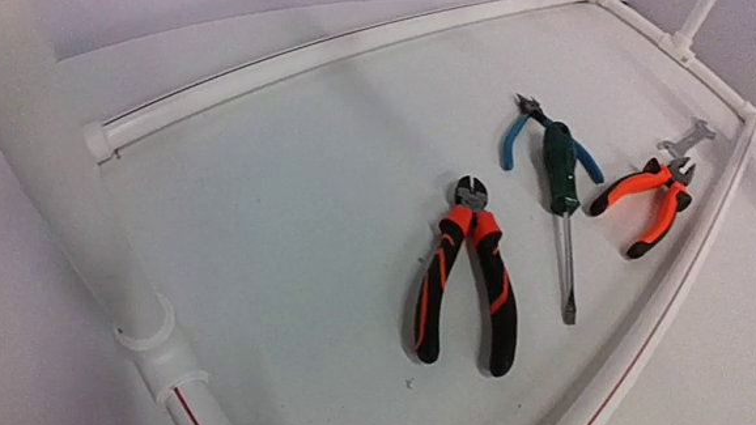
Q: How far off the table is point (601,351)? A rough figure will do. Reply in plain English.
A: Relative to the table, the height of point (601,351) is 0 millimeters.
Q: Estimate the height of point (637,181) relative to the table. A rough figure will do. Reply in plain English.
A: Measured up from the table, point (637,181) is at 18 millimeters.
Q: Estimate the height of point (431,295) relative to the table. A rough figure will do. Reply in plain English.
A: Point (431,295) is 18 millimeters above the table.
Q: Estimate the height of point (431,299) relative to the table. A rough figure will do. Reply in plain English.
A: Point (431,299) is 18 millimeters above the table.
